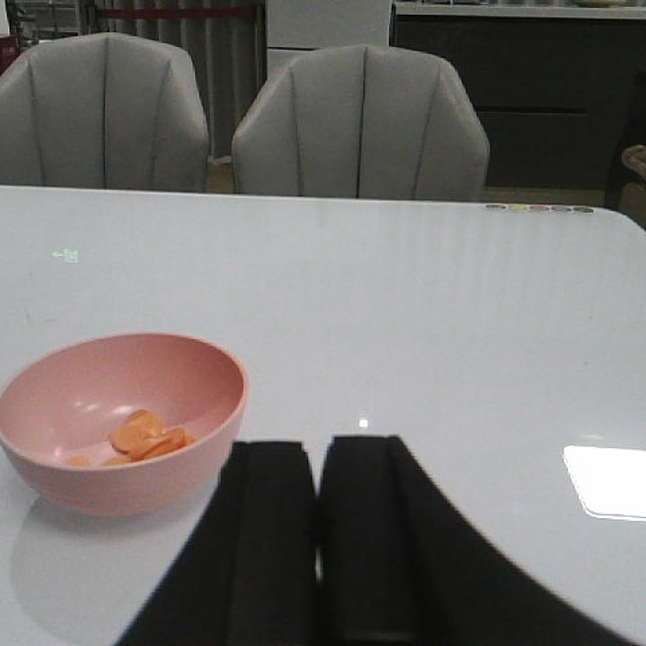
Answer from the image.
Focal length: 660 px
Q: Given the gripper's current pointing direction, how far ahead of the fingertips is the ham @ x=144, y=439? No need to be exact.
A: 25 centimetres
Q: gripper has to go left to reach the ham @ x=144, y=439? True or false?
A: true
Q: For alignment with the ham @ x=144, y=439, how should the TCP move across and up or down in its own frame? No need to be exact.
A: 10 centimetres to the left and 15 centimetres down
